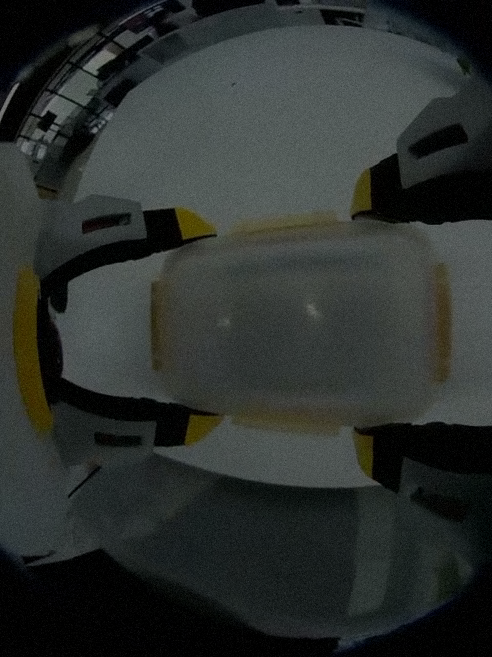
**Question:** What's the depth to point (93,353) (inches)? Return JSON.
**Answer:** {"result_in": 11.3}

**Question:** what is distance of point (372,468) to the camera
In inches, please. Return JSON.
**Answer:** {"result_in": 2.7}

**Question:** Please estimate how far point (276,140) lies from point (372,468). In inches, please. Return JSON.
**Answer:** {"result_in": 11.7}

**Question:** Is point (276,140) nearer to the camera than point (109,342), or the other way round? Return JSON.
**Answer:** {"result": "point (276,140)"}

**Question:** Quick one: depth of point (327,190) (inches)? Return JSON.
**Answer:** {"result_in": 6.5}

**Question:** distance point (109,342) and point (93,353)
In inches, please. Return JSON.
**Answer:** {"result_in": 2.4}

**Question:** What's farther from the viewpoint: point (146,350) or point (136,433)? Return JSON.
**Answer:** {"result": "point (146,350)"}

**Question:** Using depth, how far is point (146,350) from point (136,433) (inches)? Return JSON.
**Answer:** {"result_in": 6.3}

